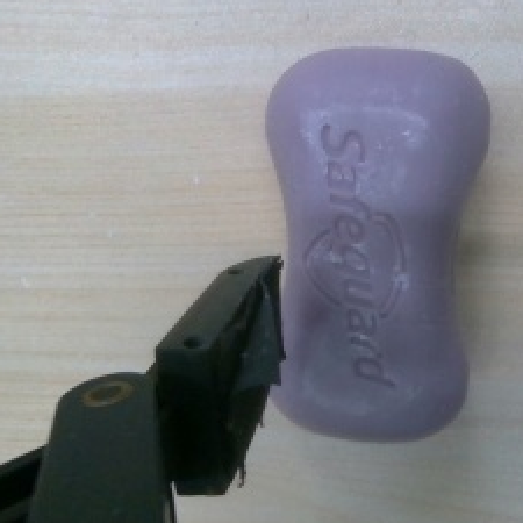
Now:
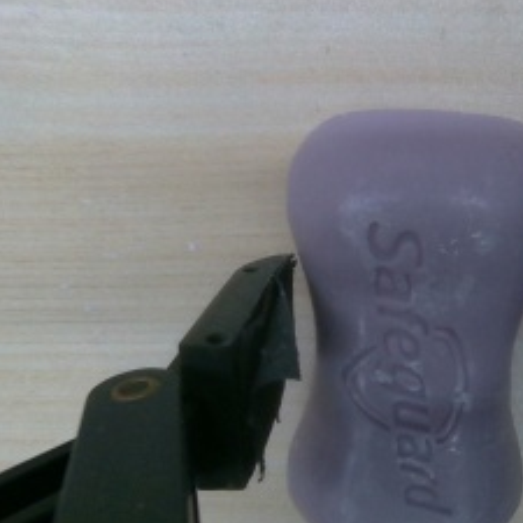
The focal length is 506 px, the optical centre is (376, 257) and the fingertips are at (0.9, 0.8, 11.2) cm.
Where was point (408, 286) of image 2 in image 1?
[353, 178]
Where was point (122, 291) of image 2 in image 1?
[138, 219]
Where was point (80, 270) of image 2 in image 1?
[106, 201]
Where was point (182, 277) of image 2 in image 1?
[187, 207]
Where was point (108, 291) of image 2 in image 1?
[127, 219]
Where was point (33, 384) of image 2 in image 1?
[63, 301]
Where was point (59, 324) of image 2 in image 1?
[87, 247]
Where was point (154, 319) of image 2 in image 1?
[163, 243]
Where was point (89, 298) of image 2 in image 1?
[112, 225]
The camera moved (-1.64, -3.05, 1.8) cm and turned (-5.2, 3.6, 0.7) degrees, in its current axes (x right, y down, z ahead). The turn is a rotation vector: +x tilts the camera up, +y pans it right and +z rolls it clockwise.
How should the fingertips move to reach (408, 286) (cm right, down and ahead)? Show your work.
In image 1: (353, 178)
Lens distortion: small
Without the rotation = (353, 178) rotated by (5.2, -3.6, -0.7) degrees = (319, 130)
Parallax in y = 130 - 286 = -156 px
Pixels from centre = 130 - 257 = -127 px
Depth = (focal length * move down - pixels from centre * move ahead) / parallax = (506 * (-3.05) - (-127) * 1.8) / (-156) = (-1543.3 - (-228.6)) / (-156) = -1314.7 / (-156) = 8.4 cm
Right of the camera = (x - centre x) * depth / focal length = (408 - 376) * 8.4 / 506 = 0.5 cm
Down from the camera = (y - centre y) * depth / focal length = (286 - 257) * 8.4 / 506 = 0.5 cm
Offset = (right, down, depth) - fingertips = (0.5, 0.5, 8.4) - (0.9, 0.8, 11.2) = (-0.4, -0.3, -2.8) cm
Is that point where the fingertips would close? maybe
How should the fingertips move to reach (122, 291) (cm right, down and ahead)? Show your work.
In image 1: (138, 219)
Lens distortion: small
Without the rotation = (138, 219) rotated by (5.2, -3.6, -0.7) degrees = (94, 174)
Parallax in y = 174 - 291 = -117 px
Pixels from centre = 174 - 257 = -83 px
Depth = (focal length * move down - pixels from centre * move ahead) / parallax = (506 * (-3.05) - (-83) * 1.8) / (-117) = (-1543.3 - (-149.4)) / (-117) = -1393.9 / (-117) = 11.9 cm
Right of the camera = (x - centre x) * depth / focal length = (122 - 376) * 11.9 / 506 = -6.0 cm
Down from the camera = (y - centre y) * depth / focal length = (291 - 257) * 11.9 / 506 = 0.8 cm
Offset = (right, down, depth) - fingertips = (-6.0, 0.8, 11.9) - (0.9, 0.8, 11.2) = (-6.9, 0.0, 0.7) cm
Is that point where the fingertips would close? no
